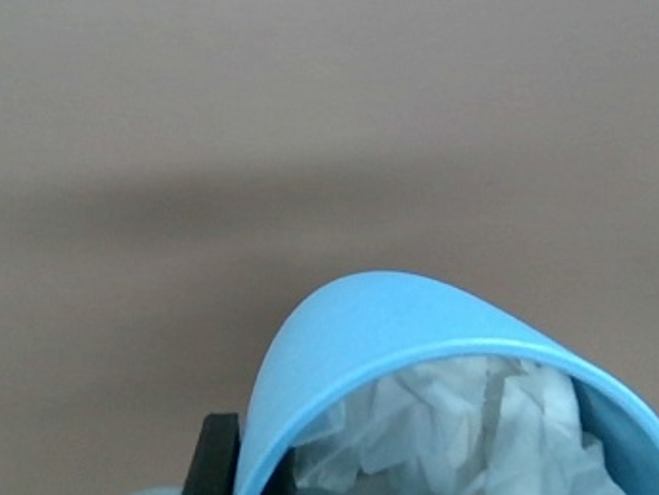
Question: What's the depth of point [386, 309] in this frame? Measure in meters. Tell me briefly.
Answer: 0.161 metres or so.

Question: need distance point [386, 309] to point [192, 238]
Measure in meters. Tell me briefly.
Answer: Around 0.213 metres.

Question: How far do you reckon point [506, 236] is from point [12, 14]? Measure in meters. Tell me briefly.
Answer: About 0.259 metres, straight-line.

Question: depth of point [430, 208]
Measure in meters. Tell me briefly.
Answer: 0.369 metres or so.

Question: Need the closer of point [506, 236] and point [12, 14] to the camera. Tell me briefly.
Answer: point [12, 14]

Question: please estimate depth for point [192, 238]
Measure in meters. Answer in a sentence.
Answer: I'd say 0.359 metres.

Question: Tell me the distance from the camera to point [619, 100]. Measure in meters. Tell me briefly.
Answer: Estimated at 0.367 metres.

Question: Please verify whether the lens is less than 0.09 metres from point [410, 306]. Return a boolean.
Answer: false

